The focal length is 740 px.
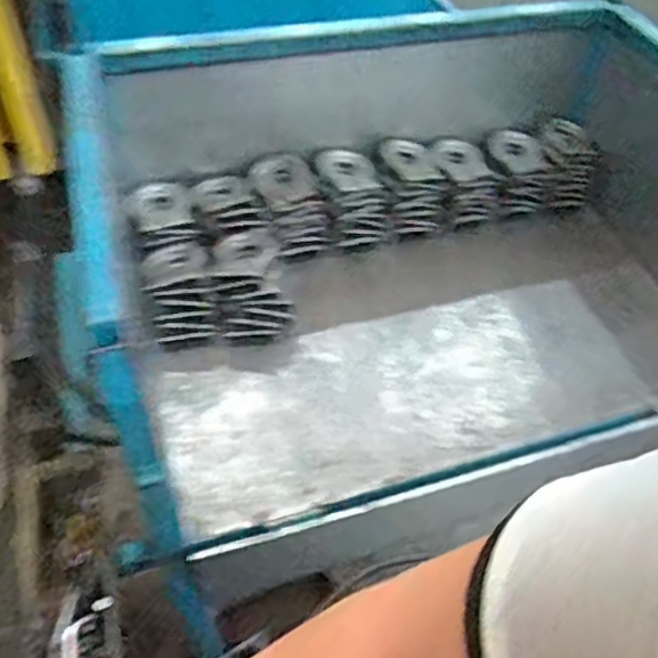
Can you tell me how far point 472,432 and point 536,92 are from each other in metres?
0.72

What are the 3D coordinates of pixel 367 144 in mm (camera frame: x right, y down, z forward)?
(76, -360, 1406)

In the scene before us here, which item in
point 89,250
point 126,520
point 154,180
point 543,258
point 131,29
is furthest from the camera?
point 131,29

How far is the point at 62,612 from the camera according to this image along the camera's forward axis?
2.847 ft

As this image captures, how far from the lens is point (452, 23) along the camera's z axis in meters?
1.36

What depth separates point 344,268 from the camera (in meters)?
1.42

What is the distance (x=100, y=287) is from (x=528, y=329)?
2.370ft

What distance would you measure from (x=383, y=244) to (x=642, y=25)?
625mm

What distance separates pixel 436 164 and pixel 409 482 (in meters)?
0.65

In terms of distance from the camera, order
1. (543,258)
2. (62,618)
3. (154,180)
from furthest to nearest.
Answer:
(543,258) → (154,180) → (62,618)

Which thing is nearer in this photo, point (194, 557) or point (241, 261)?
point (194, 557)

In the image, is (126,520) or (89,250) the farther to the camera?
(89,250)

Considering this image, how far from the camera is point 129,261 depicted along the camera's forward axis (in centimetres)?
121.7

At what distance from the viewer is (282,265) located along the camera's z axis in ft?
4.43

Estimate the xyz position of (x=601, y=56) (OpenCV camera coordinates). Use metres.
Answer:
(0.497, -0.499, 1.264)

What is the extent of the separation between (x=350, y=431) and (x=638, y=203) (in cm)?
78.3

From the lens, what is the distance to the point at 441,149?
1.43m

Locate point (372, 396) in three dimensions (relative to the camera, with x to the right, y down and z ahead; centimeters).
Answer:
(7.4, 10.8, 121.5)

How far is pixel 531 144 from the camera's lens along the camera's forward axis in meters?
1.45

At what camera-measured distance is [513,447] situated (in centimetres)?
115.4

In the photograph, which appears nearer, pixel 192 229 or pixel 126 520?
pixel 126 520

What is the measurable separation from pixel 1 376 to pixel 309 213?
70.6 centimetres

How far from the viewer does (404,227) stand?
1433 mm
